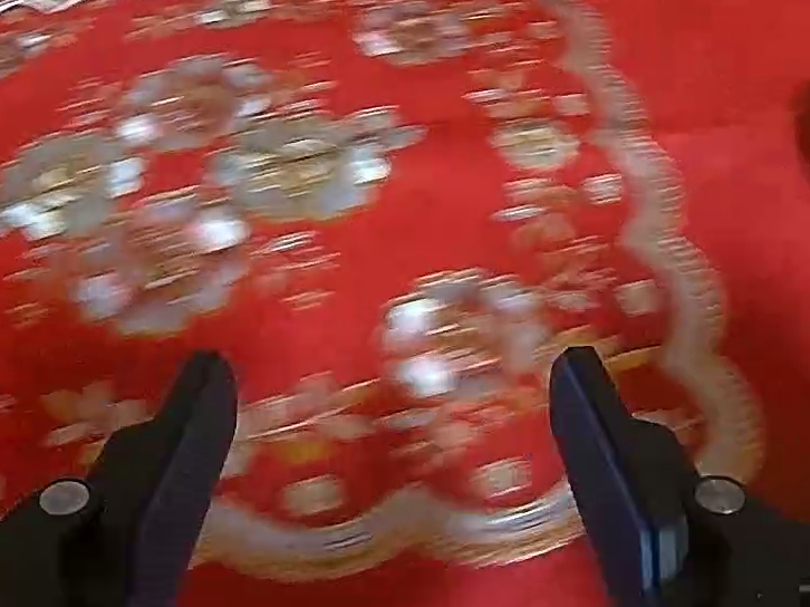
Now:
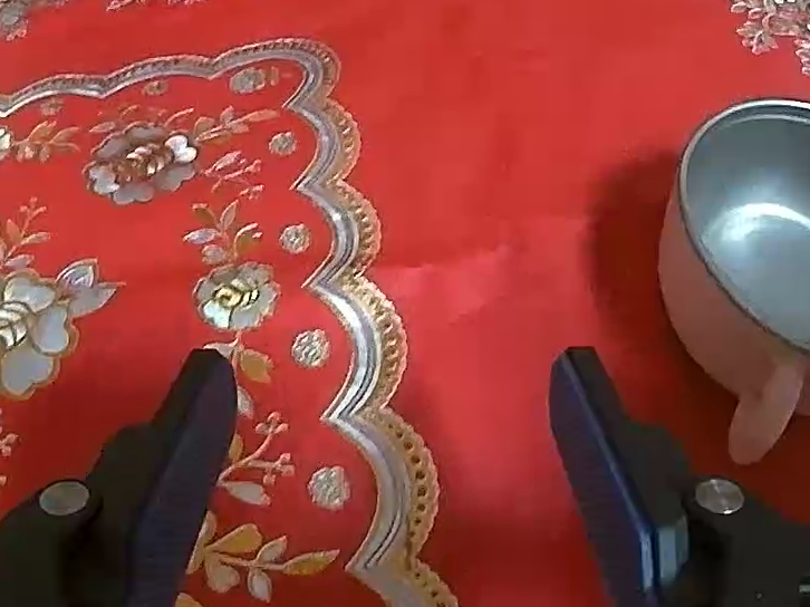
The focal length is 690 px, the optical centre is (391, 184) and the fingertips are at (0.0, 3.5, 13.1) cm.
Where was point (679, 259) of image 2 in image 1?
out of view
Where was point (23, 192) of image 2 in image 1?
[290, 48]
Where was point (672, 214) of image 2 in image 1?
out of view
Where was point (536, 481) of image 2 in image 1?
[791, 303]
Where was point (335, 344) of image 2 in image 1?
[626, 186]
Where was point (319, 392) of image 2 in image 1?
[618, 222]
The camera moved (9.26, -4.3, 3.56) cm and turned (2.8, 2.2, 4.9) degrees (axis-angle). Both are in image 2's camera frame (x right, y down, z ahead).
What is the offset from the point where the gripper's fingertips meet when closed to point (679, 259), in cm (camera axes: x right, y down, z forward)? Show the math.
Match in image 1: out of view, so can't triangulate
Depth by eye ≈ 17.9 cm
Right of the camera ≈ 8.0 cm
Down from the camera ≈ 2.1 cm
From the fingertips = (right, down, depth) − fingertips = (8.0, 2.1, 17.9) − (0.0, 3.5, 13.1) = (8.0, -1.4, 4.8) cm
Between the fingers? no
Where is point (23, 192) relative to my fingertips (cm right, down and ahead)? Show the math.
Match in image 1: (290, 48)
Lens distortion: too large to triangulate
Depth by eye ≈ 25.3 cm
Right of the camera ≈ -15.0 cm
Down from the camera ≈ 0.3 cm
From the fingertips = (right, down, depth) − fingertips = (-15.0, 0.3, 25.3) − (0.0, 3.5, 13.1) = (-15.0, -3.2, 12.2) cm
Between the fingers? no
